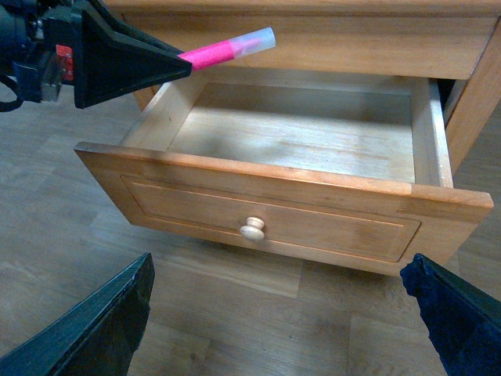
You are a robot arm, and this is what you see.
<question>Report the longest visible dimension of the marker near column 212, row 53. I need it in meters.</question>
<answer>0.070</answer>
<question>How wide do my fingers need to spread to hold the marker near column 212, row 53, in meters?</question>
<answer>0.015</answer>
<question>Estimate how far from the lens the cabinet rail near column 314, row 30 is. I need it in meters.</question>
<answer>0.312</answer>
